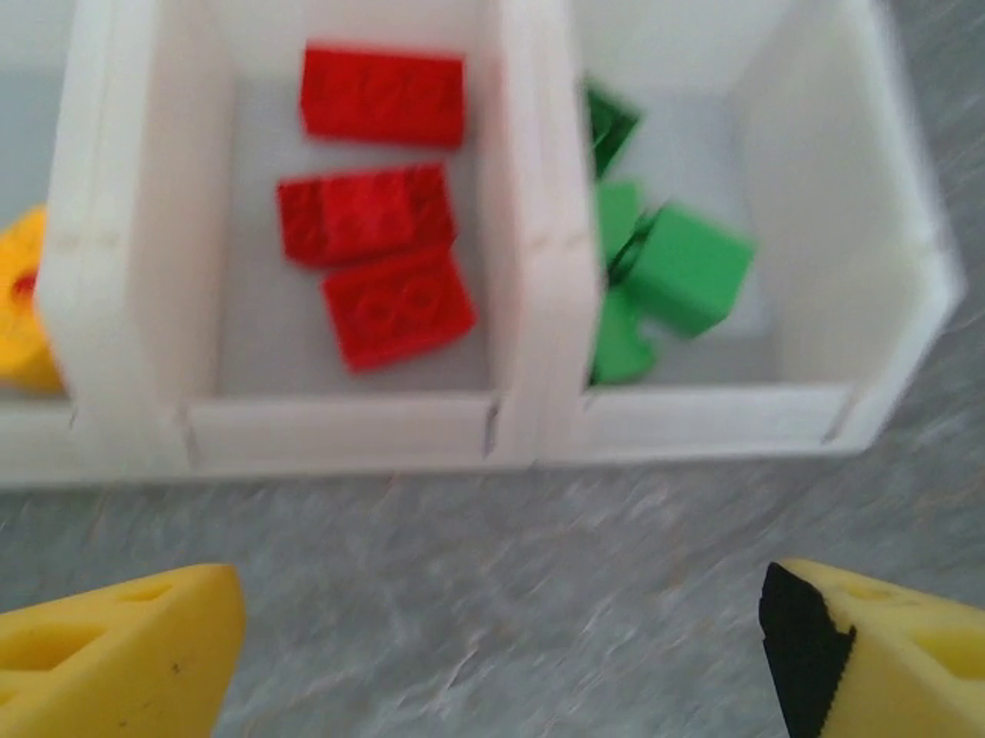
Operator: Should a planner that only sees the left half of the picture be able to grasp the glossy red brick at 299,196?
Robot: Yes.
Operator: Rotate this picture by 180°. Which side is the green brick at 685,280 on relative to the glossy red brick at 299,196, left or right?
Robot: Left.
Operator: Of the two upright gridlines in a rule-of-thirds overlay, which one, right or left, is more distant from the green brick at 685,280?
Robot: Left.
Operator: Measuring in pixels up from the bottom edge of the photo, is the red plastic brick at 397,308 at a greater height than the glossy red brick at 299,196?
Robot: No.
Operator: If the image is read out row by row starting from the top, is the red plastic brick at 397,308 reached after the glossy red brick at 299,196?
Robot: Yes.
